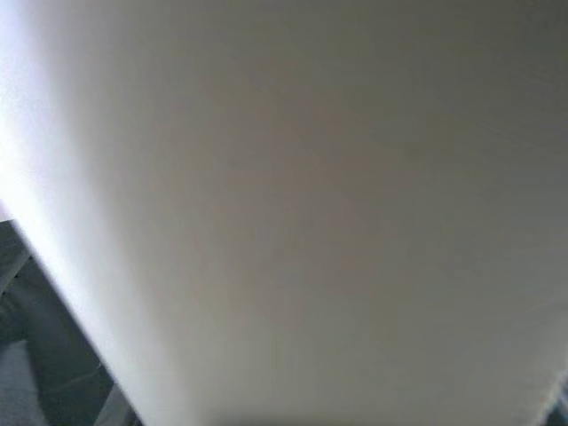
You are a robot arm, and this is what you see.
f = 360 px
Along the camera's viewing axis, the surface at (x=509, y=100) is 2.8 centimeters out.
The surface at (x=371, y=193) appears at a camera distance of 3.2 centimeters.
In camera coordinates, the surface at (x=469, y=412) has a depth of 4.5 centimeters.
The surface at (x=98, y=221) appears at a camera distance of 3.6 centimeters.
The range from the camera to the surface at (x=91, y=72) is 3.0 centimeters.
